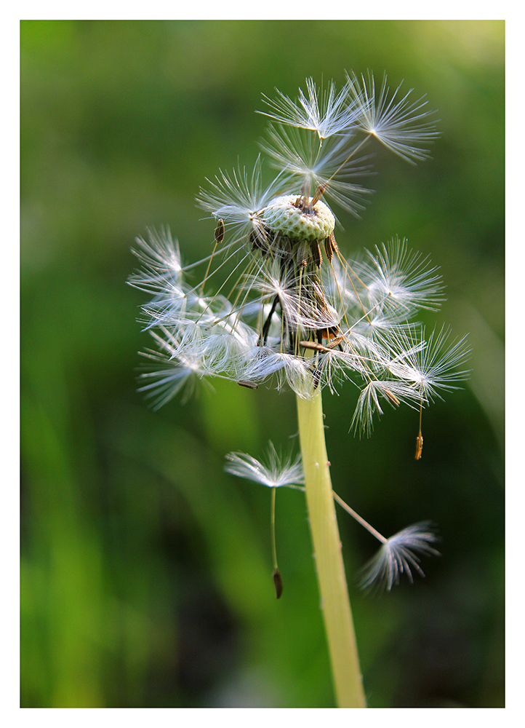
Q1. Kindly provide the distance between the dandelion seed located at (316, 109) and the green stem located at (328, 555). Roughly is fine. Say it as you would aloud.
A1. Two inches.

Q2. Say the depth of the dandelion seed located at (316, 109). Roughly is fine. Say it as you would aloud.
A2. Four inches.

